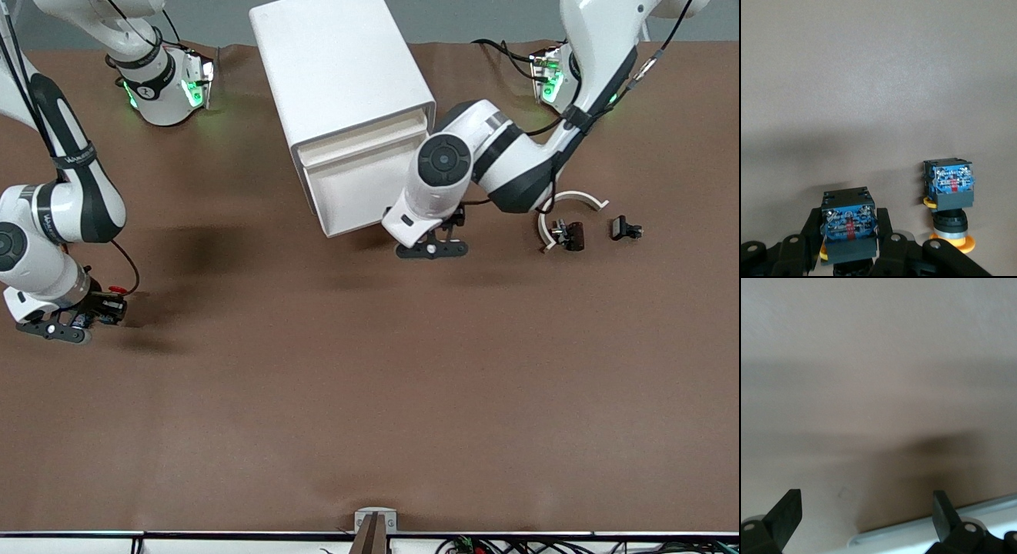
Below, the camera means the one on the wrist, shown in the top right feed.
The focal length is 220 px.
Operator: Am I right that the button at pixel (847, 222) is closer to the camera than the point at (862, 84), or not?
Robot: Yes.
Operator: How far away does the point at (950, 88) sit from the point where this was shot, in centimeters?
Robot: Roughly 20.8 cm.
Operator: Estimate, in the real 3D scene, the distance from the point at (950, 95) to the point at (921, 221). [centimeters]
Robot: My estimate is 12.2 cm.
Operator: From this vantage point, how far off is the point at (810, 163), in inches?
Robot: Approximately 7.7 in.
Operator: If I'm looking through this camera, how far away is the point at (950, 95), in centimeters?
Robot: Roughly 20.9 cm.
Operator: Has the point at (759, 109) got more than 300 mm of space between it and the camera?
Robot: No.
